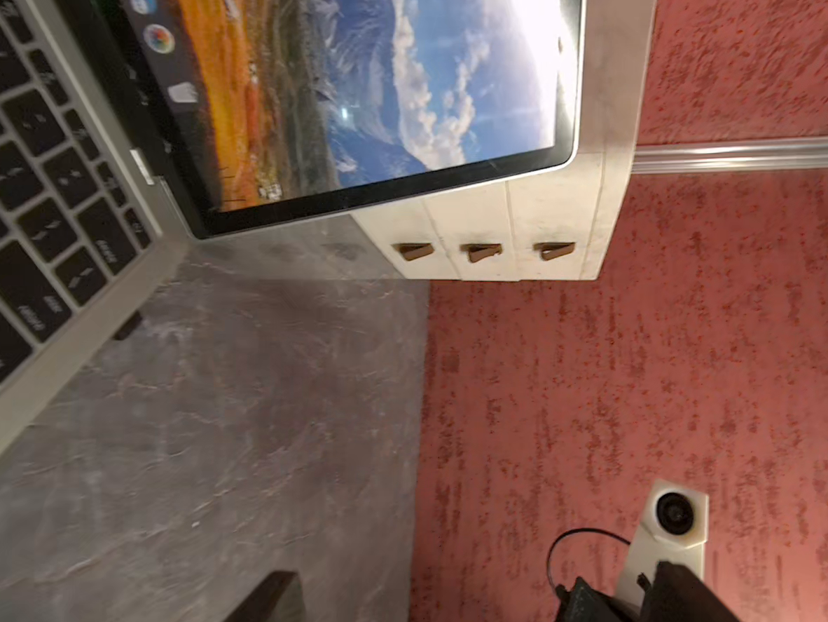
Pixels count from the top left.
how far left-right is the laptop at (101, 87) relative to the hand left 14.9cm
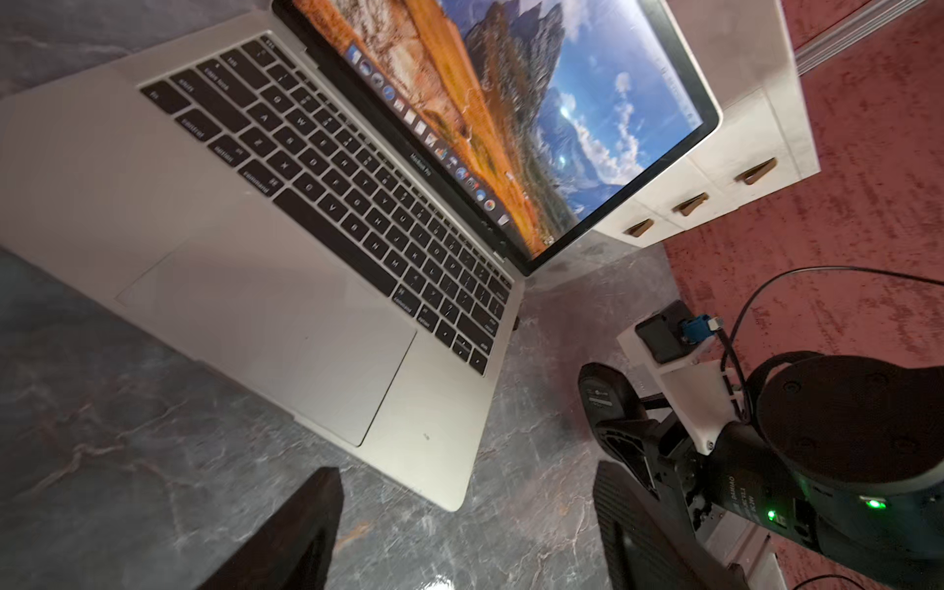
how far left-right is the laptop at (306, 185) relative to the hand left 11.1cm
